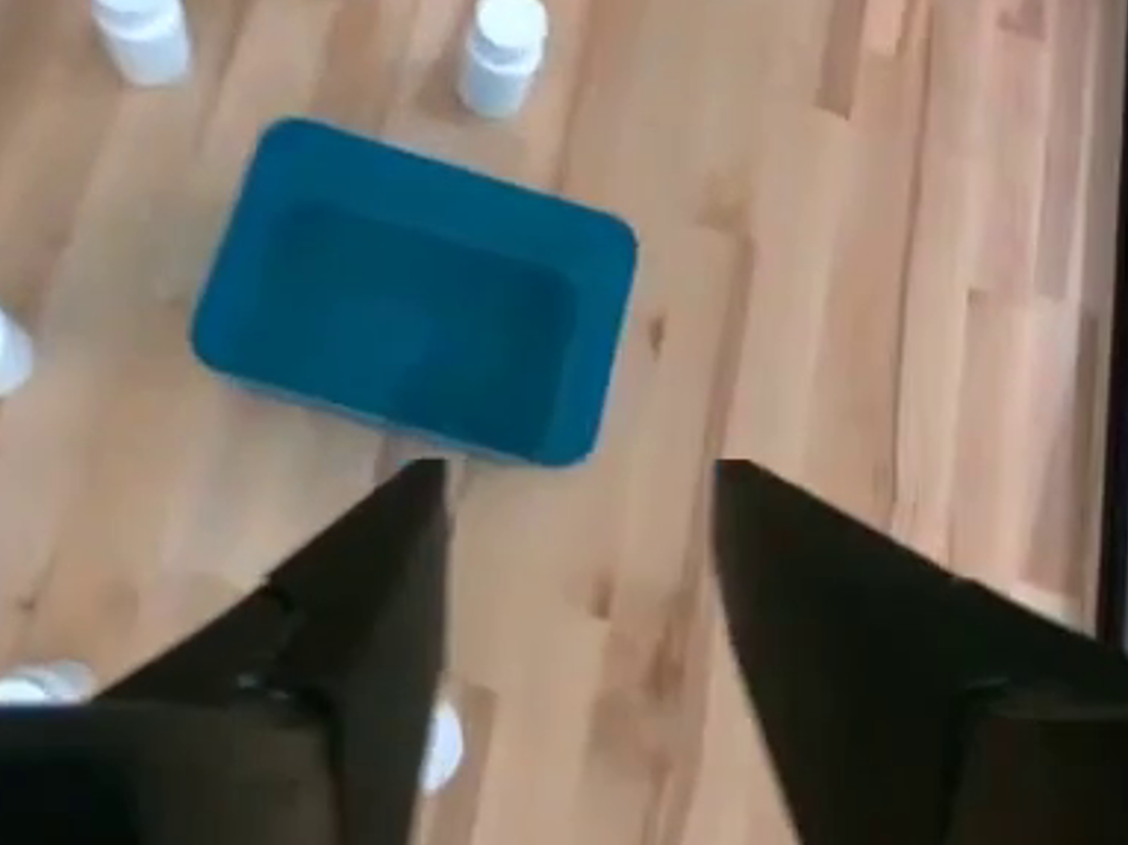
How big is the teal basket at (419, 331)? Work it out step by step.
Physical size ≈ 18.4 cm
Edge pixels: (224, 235), (615, 358)
Apparent size = √((615 - 224)² + (358 - 235)²) = 410 px
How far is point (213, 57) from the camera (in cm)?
51.6
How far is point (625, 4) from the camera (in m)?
0.573
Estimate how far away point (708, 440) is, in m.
0.516
